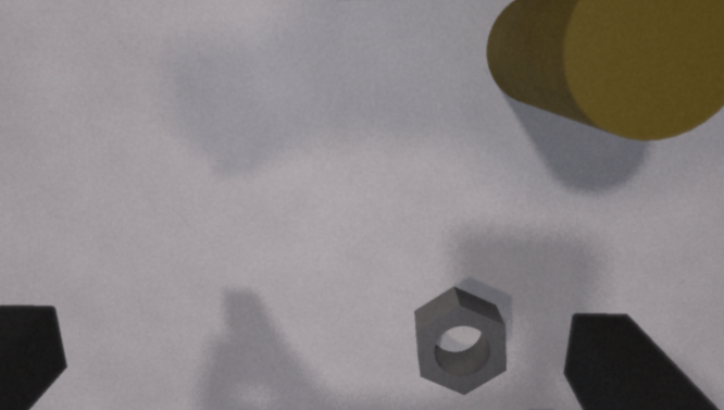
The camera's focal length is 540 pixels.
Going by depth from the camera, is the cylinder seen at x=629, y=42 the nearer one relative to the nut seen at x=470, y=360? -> yes
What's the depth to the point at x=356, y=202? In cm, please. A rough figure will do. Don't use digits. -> sixteen centimetres
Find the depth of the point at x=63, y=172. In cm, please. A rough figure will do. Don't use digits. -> sixteen centimetres
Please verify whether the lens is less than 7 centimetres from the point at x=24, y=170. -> no
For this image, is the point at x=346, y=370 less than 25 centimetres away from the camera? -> yes
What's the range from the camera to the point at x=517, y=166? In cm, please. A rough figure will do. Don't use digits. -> sixteen centimetres
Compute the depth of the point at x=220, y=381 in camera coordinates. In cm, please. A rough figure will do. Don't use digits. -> eighteen centimetres
